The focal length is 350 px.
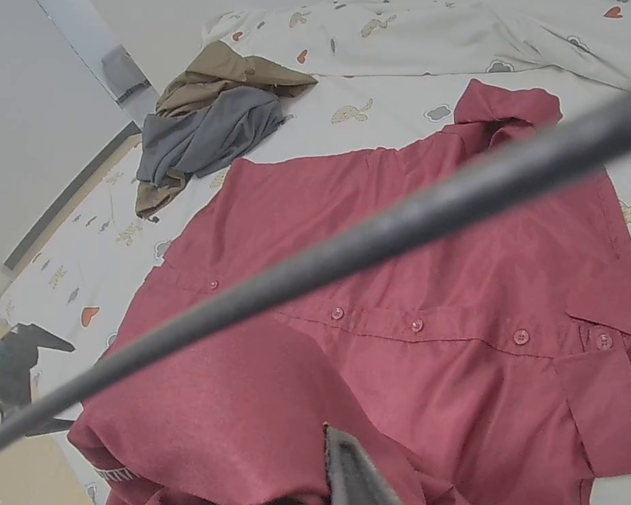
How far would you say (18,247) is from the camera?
2469 millimetres

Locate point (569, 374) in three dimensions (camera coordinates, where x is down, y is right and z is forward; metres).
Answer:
(0.077, 0.162, 0.187)

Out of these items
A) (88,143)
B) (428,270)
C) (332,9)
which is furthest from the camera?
(88,143)

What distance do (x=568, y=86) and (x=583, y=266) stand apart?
0.339 metres

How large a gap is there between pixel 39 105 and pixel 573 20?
3.642 meters

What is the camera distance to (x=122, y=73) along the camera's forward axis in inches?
165.79

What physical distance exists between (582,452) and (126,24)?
2564mm

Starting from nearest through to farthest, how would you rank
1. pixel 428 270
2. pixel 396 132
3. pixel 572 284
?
1. pixel 572 284
2. pixel 428 270
3. pixel 396 132

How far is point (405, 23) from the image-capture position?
24.54 inches

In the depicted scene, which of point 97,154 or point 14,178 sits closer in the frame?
point 14,178

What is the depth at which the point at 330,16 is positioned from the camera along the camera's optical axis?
86.9 cm

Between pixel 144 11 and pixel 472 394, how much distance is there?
7.394ft

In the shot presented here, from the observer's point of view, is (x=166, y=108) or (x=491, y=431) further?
(x=166, y=108)

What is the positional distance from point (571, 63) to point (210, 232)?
60.3 centimetres

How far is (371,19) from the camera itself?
0.713 metres

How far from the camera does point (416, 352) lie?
0.902ft

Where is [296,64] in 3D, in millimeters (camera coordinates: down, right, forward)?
(-524, -56, 923)

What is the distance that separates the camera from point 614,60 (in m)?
0.356

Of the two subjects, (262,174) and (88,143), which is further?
(88,143)

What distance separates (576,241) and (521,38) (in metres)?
0.396

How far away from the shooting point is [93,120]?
290.6 centimetres

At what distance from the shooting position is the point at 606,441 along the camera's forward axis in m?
0.156

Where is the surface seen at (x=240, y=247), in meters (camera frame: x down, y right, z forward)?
(-0.007, -0.104, 0.491)
